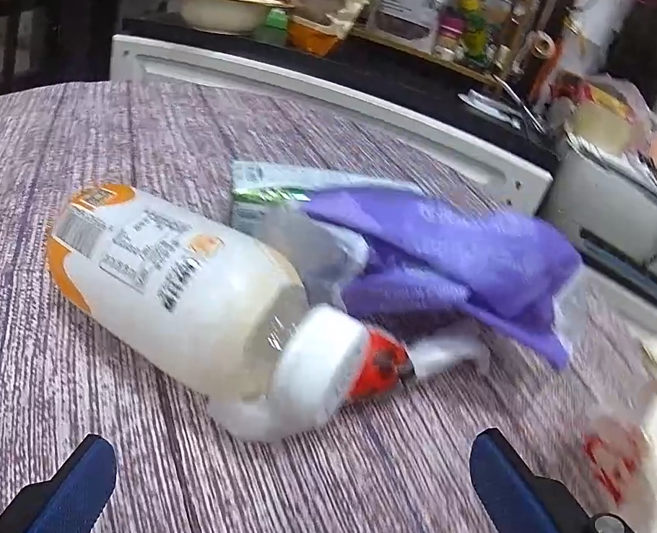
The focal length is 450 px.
Query: How far does the camera sit from the white plastic bottle at x=185, y=295?
Result: Close to 137 millimetres.
Query: How far does the camera sit from the green-edged packet at x=271, y=187?
Result: Close to 229 millimetres.
Query: How far does the camera sit from the purple plastic bag at x=457, y=258?
Result: Close to 165 millimetres.
Query: How far does the camera sit from the spot at pixel x=318, y=122?
Result: Close to 478 millimetres.
